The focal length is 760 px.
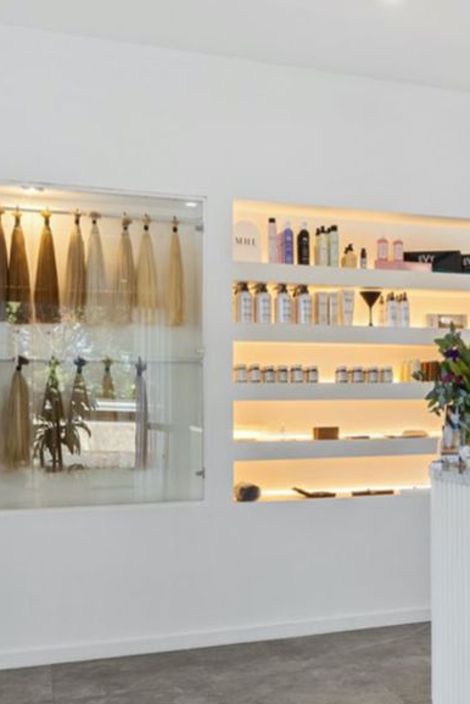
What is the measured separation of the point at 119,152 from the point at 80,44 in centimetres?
55

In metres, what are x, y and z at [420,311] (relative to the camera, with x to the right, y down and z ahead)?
(1.12, -0.24, 4.70)

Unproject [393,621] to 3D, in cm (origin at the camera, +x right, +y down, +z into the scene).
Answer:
(88, 151, 420)

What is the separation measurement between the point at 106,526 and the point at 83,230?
4.88ft

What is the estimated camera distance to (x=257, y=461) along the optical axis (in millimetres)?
4083

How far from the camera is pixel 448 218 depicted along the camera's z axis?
4544 mm

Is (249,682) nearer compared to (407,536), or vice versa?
(249,682)

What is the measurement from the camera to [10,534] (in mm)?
3502

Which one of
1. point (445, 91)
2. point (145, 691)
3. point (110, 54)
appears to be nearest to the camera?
point (145, 691)

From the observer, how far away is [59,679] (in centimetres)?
330

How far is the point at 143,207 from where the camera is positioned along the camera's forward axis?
390cm

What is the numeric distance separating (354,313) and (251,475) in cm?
113

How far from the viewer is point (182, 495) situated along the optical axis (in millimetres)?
3866

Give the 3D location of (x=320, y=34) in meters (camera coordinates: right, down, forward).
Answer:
(0.41, -1.52, 3.80)

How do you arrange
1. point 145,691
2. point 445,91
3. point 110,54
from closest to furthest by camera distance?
point 145,691 → point 110,54 → point 445,91

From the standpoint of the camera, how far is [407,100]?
4.44 meters

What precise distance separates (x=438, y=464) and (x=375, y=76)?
8.13ft

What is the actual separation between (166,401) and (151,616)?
43.1 inches

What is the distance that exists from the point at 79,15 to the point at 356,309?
214 centimetres

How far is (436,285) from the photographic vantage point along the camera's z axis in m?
4.51

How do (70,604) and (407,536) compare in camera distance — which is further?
(407,536)

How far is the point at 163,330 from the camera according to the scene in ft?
12.9

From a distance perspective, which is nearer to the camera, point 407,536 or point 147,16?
point 147,16
